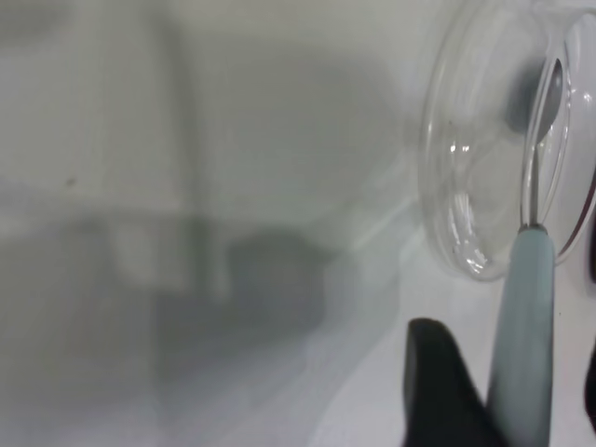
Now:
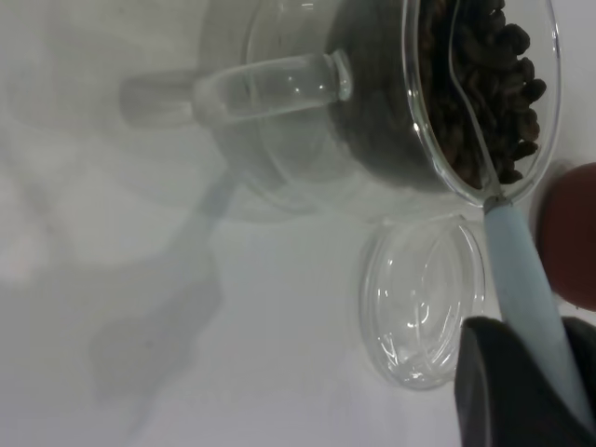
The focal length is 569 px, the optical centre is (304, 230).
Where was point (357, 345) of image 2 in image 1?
[443, 167]
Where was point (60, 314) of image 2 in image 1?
out of view
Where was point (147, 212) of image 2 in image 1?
out of view
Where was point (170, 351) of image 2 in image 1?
out of view
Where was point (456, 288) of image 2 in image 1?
[540, 183]
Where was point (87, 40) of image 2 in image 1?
out of view
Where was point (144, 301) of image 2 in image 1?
out of view
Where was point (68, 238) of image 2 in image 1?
out of view
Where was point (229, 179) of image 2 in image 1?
out of view
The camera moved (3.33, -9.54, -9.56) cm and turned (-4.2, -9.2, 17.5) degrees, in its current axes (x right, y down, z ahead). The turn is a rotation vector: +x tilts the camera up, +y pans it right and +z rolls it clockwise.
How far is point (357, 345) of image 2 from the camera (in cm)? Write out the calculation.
Match in image 1: (443, 167)
Lens distortion: small
Corrected for the turn = (443, 167) rotated by (4.2, 9.2, -17.5) degrees = (512, 64)
Shift in y = 64 − 345 = -281 px
Pixels from centre = 64 − 230 = -166 px
Depth = (focal length × move down − pixels from centre × move ahead) ÷ shift = (569 × (-9.54) − (-166) × (-9.56)) ÷ (-281) = (-5428.26 − 1586.96) ÷ (-281) = -7015.22 ÷ (-281) = 25.0 cm
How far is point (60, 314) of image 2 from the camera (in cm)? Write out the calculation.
Match in image 1: out of view, so can't triangulate
Depth ≈ 16.7 cm
